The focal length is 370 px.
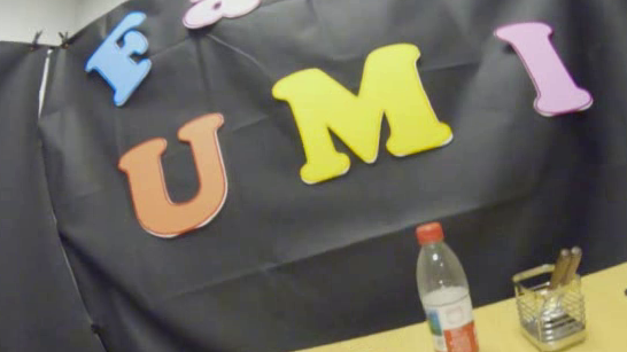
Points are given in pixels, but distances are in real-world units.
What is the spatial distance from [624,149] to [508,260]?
0.47 metres

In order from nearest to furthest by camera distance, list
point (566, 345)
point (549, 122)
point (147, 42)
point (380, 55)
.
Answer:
point (566, 345) < point (549, 122) < point (380, 55) < point (147, 42)

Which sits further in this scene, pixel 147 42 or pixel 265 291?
pixel 147 42

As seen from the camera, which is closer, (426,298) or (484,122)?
(426,298)

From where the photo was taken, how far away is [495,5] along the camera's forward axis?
0.82 meters

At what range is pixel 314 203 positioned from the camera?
0.84 metres

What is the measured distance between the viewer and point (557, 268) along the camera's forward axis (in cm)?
36.2

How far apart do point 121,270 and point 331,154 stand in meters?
0.64

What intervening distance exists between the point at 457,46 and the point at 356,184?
1.567 feet

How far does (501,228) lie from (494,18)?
64.3cm

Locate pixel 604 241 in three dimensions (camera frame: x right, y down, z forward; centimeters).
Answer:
(69.5, 13.4, 67.9)

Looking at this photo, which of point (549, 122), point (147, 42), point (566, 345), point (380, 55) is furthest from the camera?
point (147, 42)

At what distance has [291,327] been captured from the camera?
793mm

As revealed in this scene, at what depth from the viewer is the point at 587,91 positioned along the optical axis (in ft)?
2.40

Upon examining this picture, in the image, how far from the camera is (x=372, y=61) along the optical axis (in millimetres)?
869

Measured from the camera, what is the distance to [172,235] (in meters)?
0.88

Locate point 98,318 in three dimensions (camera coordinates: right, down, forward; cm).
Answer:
(-62.4, 38.8, 83.2)

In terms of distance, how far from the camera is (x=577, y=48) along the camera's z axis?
2.449 feet

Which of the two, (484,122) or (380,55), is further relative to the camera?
(380,55)

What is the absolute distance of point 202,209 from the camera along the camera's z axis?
88.5cm

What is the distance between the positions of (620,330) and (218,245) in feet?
2.74

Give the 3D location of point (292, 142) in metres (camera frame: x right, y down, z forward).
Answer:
(-0.051, -0.092, 0.876)

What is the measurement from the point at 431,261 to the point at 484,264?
0.42m
